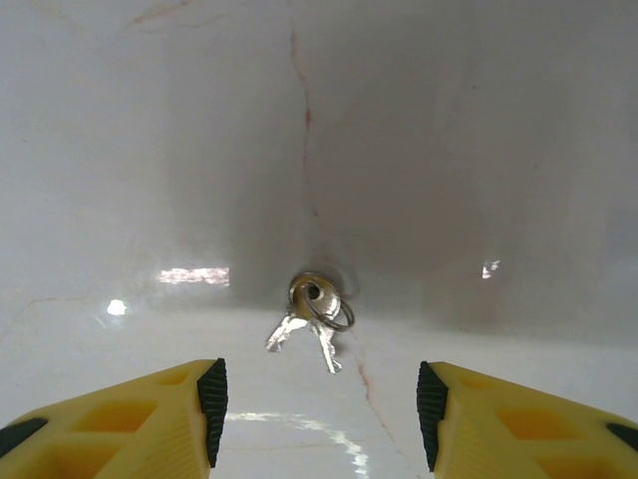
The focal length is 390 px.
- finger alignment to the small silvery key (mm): left by 2, up by 7
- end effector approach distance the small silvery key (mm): 21
